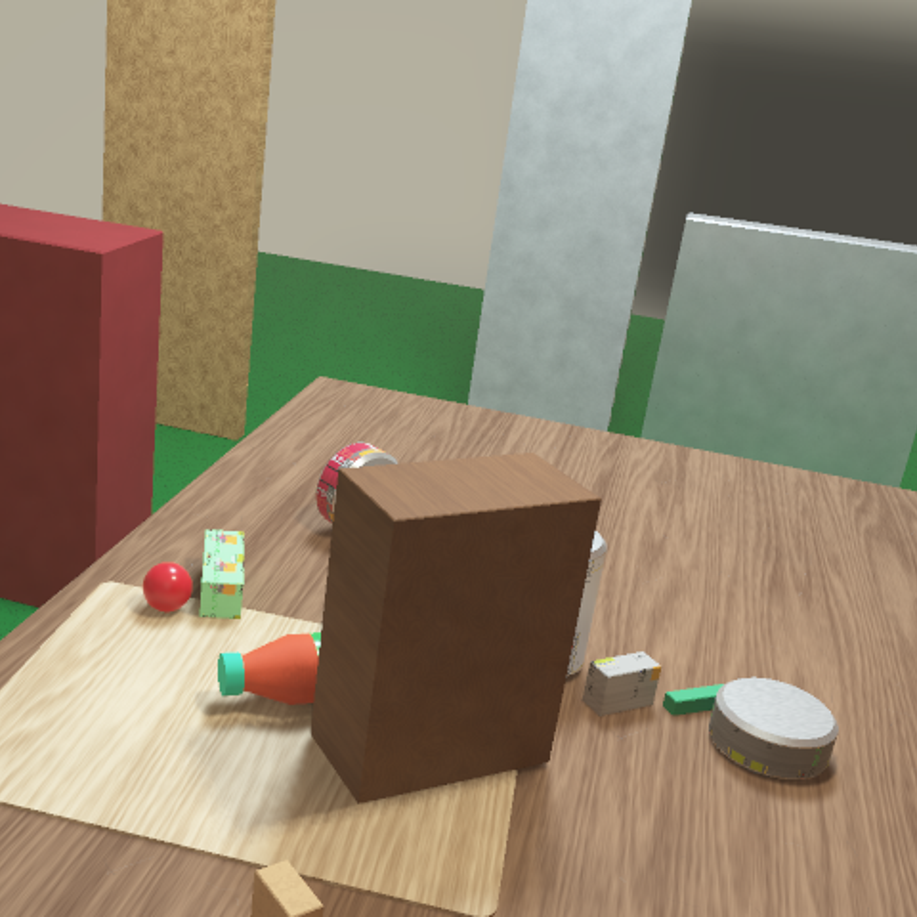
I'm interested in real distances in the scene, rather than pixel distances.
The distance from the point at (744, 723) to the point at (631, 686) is 3 inches.
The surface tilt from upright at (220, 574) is 88°.
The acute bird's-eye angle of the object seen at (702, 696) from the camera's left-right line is 26°.
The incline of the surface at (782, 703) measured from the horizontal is 0°.
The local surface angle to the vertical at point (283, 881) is 90°.
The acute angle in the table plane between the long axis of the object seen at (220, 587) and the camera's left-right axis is 80°.
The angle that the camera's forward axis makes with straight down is 69°.
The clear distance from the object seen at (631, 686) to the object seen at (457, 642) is 3 inches.
